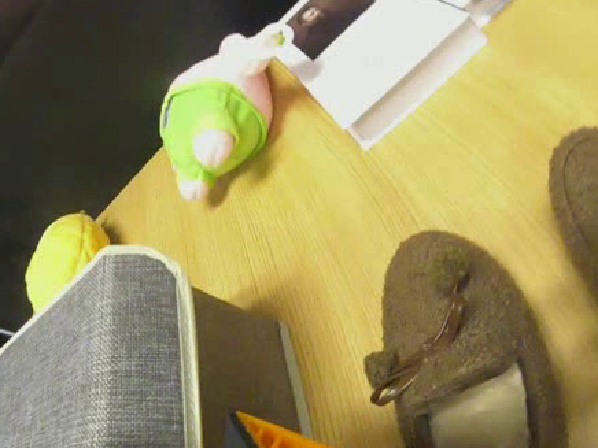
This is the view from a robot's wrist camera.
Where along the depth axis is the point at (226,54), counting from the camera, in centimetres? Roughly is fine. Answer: Approx. 44 centimetres
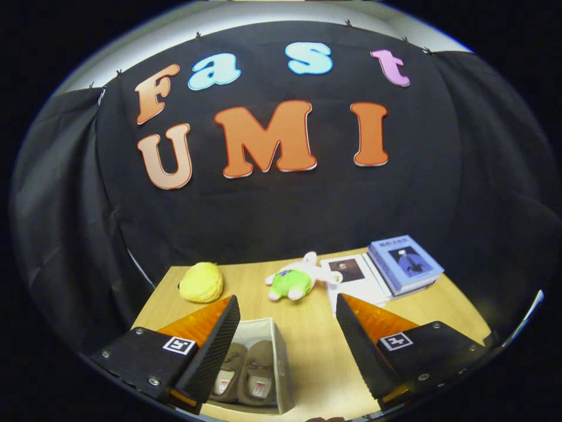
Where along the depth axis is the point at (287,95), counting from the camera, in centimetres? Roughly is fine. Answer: Approx. 61 centimetres
